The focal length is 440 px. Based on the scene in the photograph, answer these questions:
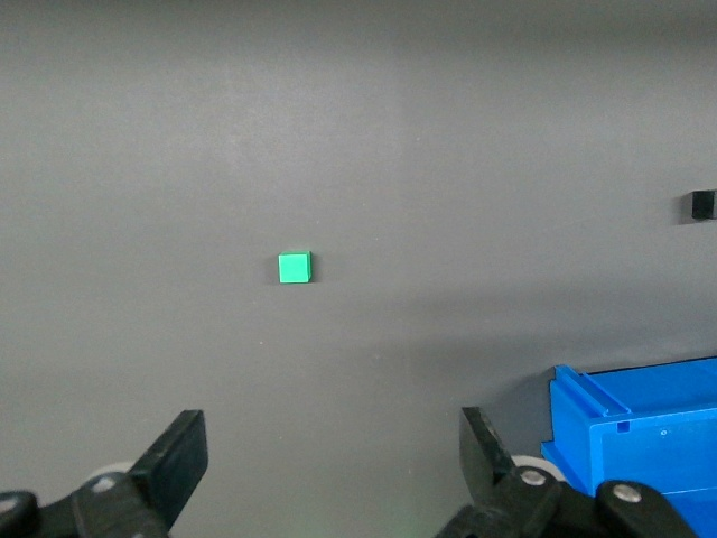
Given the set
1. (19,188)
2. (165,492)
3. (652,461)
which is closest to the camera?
(165,492)

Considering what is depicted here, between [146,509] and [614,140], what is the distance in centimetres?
61.8

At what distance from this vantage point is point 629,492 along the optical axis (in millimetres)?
96

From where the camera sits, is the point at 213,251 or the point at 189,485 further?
the point at 213,251

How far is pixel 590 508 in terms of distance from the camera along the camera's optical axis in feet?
0.330

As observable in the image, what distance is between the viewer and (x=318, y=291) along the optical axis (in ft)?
1.907

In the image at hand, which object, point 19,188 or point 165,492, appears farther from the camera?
point 19,188

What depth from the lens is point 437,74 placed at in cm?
52.8

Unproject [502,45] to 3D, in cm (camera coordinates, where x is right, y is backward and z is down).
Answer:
(17.0, -52.2, -27.6)

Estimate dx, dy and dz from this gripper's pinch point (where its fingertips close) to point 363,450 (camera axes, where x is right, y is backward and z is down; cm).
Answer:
(1.3, -46.1, 19.2)

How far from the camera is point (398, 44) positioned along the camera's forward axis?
0.522 metres

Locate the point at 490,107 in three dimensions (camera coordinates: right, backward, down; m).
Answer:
(0.159, -0.535, -0.206)

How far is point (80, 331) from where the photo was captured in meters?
0.593

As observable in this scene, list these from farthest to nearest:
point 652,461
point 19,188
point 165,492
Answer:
point 652,461 > point 19,188 > point 165,492

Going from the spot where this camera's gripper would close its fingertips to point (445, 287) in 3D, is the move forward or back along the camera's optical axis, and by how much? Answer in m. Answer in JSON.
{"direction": "forward", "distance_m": 0.415}

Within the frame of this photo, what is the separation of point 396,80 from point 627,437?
58.7cm

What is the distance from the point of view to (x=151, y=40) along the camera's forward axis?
522 millimetres

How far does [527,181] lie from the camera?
552 millimetres

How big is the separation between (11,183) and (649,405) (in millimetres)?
829

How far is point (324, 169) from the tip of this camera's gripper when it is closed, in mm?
434

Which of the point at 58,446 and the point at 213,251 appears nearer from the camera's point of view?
the point at 213,251

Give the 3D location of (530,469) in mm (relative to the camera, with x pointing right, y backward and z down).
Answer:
(45, -115, 52)

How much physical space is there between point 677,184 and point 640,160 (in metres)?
0.059

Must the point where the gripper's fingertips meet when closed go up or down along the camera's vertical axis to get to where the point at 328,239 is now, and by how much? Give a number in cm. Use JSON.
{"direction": "up", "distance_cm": 10.7}

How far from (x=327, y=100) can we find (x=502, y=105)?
216 millimetres

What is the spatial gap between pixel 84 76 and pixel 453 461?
707mm

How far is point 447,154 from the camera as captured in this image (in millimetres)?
546
